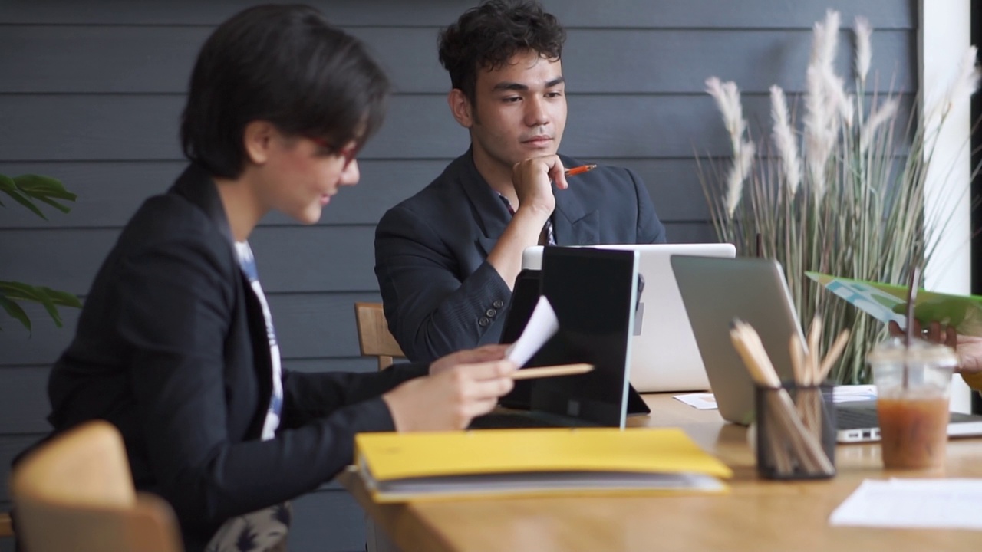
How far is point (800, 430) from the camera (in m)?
2.361
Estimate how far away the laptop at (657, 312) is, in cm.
293.0
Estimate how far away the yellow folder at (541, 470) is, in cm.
230.6
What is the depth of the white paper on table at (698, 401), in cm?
293.1
